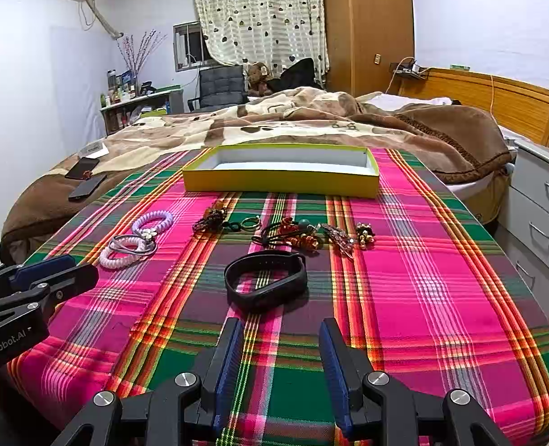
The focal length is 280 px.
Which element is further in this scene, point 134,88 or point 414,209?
point 134,88

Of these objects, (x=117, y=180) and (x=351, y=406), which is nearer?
(x=351, y=406)

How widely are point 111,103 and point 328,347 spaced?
9.632ft

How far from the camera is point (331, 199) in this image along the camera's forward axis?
35.7 centimetres

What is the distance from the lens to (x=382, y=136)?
36.58 inches

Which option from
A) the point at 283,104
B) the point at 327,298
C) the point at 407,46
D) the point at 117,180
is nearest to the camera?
the point at 327,298

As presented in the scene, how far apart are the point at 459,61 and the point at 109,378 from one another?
6.804 ft

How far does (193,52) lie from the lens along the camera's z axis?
2434mm

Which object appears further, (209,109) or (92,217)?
(209,109)

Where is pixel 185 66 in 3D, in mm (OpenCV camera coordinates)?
(-930, -1684, 2504)

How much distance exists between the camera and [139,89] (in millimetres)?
2372

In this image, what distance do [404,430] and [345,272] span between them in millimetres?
183

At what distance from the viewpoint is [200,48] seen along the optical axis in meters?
2.407

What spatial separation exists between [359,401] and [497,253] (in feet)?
0.936

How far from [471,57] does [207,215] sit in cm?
183.0

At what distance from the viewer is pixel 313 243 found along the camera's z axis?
257 millimetres

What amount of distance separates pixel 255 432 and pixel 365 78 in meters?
2.307

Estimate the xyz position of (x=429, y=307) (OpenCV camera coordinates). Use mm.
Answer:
(121, 63, 185)

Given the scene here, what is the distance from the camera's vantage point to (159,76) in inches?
96.63

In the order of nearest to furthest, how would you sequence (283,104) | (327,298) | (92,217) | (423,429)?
1. (423,429)
2. (327,298)
3. (92,217)
4. (283,104)

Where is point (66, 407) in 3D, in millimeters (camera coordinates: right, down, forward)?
(-141, 116, 113)

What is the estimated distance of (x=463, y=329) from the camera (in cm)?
16.1

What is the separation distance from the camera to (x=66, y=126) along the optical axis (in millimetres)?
1634
